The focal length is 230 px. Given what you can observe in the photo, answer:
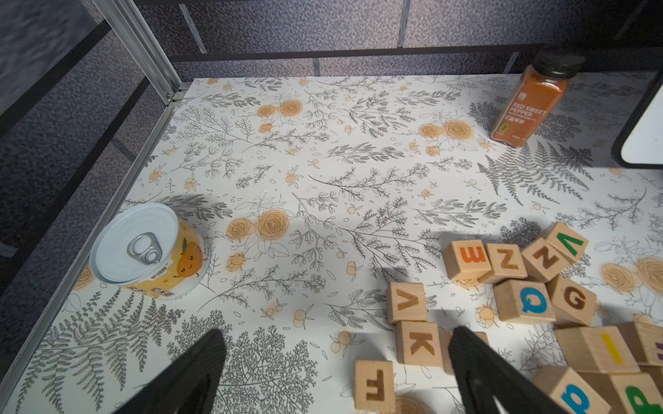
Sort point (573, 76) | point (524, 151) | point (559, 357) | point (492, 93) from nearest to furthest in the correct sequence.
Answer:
1. point (559, 357)
2. point (573, 76)
3. point (524, 151)
4. point (492, 93)

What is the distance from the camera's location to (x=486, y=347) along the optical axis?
0.256 feet

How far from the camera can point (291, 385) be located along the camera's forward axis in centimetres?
20.5

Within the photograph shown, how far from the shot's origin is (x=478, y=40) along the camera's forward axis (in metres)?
0.397

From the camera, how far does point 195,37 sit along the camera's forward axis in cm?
41.2

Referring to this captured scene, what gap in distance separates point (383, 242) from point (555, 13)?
17.50 inches

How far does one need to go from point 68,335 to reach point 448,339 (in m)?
0.373

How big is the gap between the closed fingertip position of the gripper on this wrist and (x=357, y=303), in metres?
0.148

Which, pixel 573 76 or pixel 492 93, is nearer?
pixel 573 76

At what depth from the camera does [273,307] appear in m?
0.237

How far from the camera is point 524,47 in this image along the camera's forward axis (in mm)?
402

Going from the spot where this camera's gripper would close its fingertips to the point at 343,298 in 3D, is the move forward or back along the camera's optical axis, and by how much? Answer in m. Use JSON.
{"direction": "forward", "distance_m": 0.142}

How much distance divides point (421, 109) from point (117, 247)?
1.361 ft

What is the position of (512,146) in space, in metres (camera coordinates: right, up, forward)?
(0.248, 0.078, 0.324)

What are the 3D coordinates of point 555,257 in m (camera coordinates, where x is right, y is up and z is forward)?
(0.207, -0.045, 0.218)

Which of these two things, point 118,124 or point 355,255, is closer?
point 355,255

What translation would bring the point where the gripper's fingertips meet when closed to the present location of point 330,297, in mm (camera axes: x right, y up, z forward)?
(-4, -38, 144)

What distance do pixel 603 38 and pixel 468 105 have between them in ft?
0.853

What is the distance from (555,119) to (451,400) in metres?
0.388

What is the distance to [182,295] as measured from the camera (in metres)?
0.243

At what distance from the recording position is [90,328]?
23.5 centimetres

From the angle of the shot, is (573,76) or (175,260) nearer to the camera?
(175,260)

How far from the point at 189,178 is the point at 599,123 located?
59.6 cm

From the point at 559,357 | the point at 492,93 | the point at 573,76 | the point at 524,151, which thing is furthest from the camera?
the point at 492,93

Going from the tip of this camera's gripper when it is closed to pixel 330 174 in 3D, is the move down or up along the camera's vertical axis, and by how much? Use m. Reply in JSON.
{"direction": "up", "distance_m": 0.090}

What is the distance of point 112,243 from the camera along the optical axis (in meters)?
0.213

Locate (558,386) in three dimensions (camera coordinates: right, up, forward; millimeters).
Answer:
(167, -126, 172)
